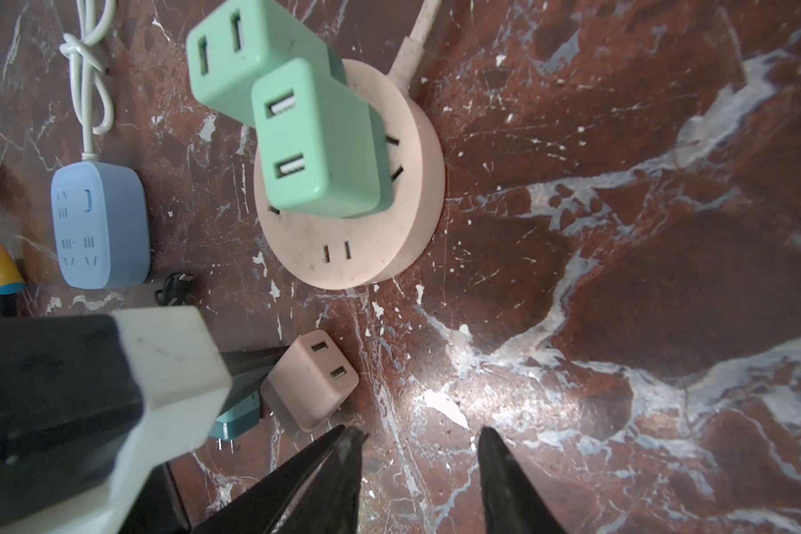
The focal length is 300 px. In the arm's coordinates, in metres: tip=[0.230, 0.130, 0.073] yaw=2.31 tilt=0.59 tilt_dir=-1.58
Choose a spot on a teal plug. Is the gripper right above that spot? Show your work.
Teal plug: pixel (250, 36)
Spot straight below the gripper: (469, 365)
Error right in the picture ≈ -0.050 m
Error up in the picture ≈ 0.120 m
Picture right, in the arm's axes = (cos(yaw), sin(yaw)) = (cos(2.31), sin(2.31)) = (-0.674, 0.739)
Picture up, in the arm's axes = (-sin(yaw), cos(yaw)) = (-0.739, -0.674)
Move = error right · picture right + error up · picture up = -0.050 · (-0.674, 0.739) + 0.120 · (-0.739, -0.674) = (-0.055, -0.118) m
Target = tip + move = (0.230, 0.130) + (-0.055, -0.118) = (0.175, 0.012) m
Distance to move = √((-0.055)² + (-0.118)²) = 0.130 m
Lined up (within 0.02 m)? 0.130 ≥ 0.02, so no
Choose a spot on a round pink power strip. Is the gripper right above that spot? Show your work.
Round pink power strip: pixel (336, 252)
Spot straight below the gripper: (469, 365)
Error right in the picture ≈ -0.057 m
Error up in the picture ≈ 0.053 m
Picture right, in the arm's axes = (cos(yaw), sin(yaw)) = (cos(2.31), sin(2.31)) = (-0.674, 0.739)
Picture up, in the arm's axes = (-sin(yaw), cos(yaw)) = (-0.739, -0.674)
Move = error right · picture right + error up · picture up = -0.057 · (-0.674, 0.739) + 0.053 · (-0.739, -0.674) = (-0.001, -0.078) m
Target = tip + move = (0.230, 0.130) + (-0.001, -0.078) = (0.229, 0.052) m
Distance to move = √((-0.001)² + (-0.078)²) = 0.078 m
Lined up (within 0.02 m)? 0.078 ≥ 0.02, so no
